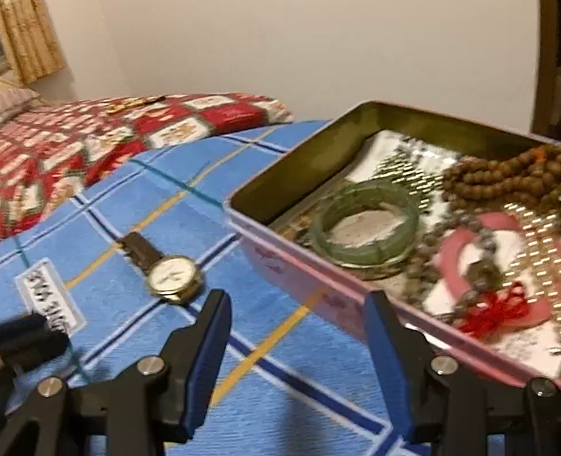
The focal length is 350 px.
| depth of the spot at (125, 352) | 183 millimeters |
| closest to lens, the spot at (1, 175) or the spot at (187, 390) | the spot at (187, 390) |
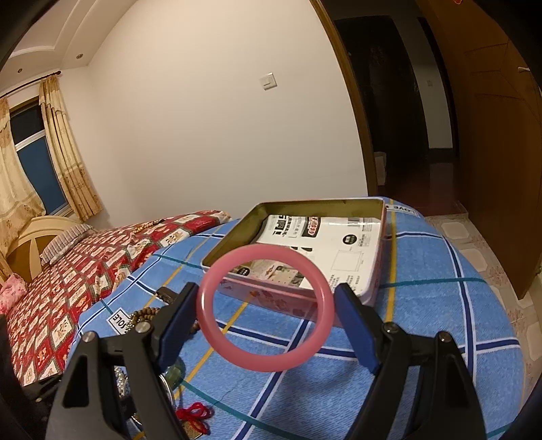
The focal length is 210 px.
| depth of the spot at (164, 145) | 1508 millimeters |
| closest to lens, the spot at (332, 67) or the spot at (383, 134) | the spot at (332, 67) |
